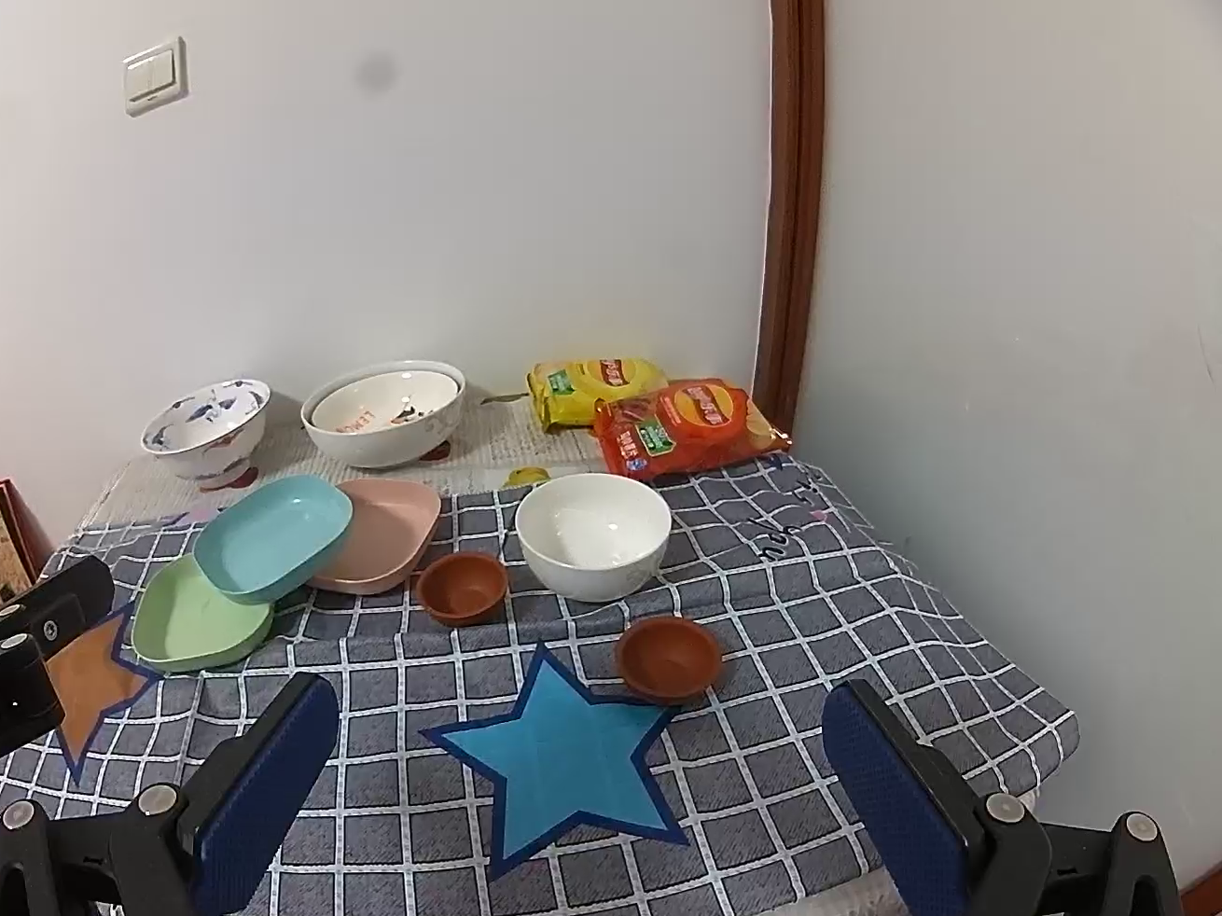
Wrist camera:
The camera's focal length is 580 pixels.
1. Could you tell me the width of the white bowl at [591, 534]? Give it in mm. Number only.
118
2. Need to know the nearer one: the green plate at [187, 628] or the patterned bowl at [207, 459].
green plate
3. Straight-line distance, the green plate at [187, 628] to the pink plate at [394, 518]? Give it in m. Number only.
0.228
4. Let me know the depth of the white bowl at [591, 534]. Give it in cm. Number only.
49.3
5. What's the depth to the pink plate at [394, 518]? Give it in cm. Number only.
53.4
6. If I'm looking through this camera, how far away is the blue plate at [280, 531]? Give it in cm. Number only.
47.3
